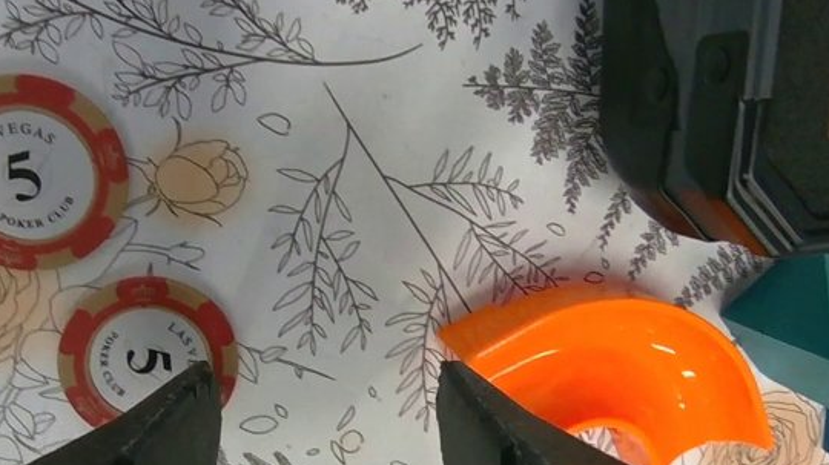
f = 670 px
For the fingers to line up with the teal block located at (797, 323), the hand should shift 11.1 centimetres right.
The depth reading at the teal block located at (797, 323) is 15.6 centimetres.
